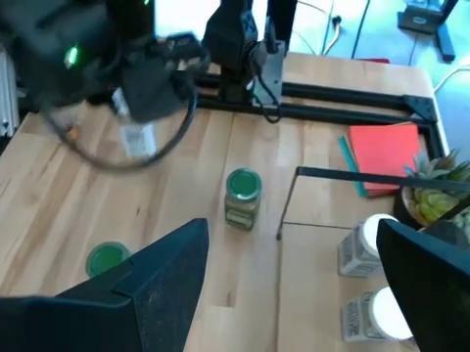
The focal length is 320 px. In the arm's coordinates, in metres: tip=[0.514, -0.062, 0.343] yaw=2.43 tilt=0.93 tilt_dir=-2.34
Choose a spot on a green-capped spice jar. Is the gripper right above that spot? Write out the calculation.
Green-capped spice jar: at (244, 187)
Where the gripper would land: (248, 338)
Offset right in the image ≈ -0.015 m
Offset up in the image ≈ 0.157 m
Image right, in the arm's axes = (cos(yaw), sin(yaw)) = (cos(2.43), sin(2.43)) = (-0.757, 0.653)
Image up, in the arm's axes = (-sin(yaw), cos(yaw)) = (-0.653, -0.757)
Move = offset right · image right + offset up · image up = -0.015 · (-0.757, 0.653) + 0.157 · (-0.653, -0.757) = (-0.091, -0.129) m
Target = tip + move = (0.514, -0.062) + (-0.091, -0.129) = (0.423, -0.191) m
Length of the move = √((-0.091)² + (-0.129)²) = 0.158 m
Lined up (within 0.02 m)? 0.158 ≥ 0.02, so no
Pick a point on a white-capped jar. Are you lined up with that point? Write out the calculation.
White-capped jar: at (359, 258)
Where the gripper would land: (248, 338)
Offset right in the image ≈ 0.115 m
Offset up in the image ≈ 0.069 m
Image right, in the arm's axes = (cos(yaw), sin(yaw)) = (cos(2.43), sin(2.43)) = (-0.757, 0.653)
Image up, in the arm's axes = (-sin(yaw), cos(yaw)) = (-0.653, -0.757)
Move = offset right · image right + offset up · image up = 0.115 · (-0.757, 0.653) + 0.069 · (-0.653, -0.757) = (-0.132, 0.023) m
Target = tip + move = (0.514, -0.062) + (-0.132, 0.023) = (0.382, -0.039) m
Length of the move = √((-0.132)² + 0.023²) = 0.134 m
Lined up (within 0.02 m)? 0.134 ≥ 0.02, so no
